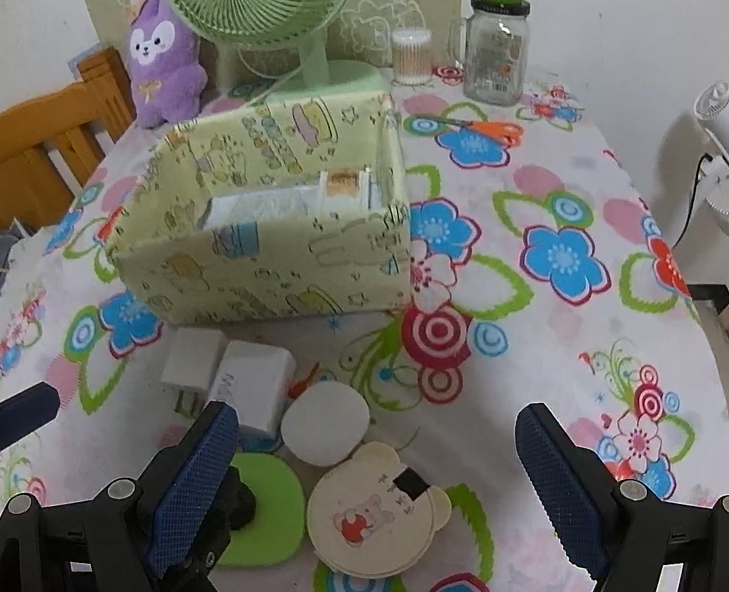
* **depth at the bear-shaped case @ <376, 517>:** 8 in
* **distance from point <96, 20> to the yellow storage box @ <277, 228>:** 25 in
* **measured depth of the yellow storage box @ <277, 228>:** 8 in
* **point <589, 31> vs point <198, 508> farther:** point <589, 31>
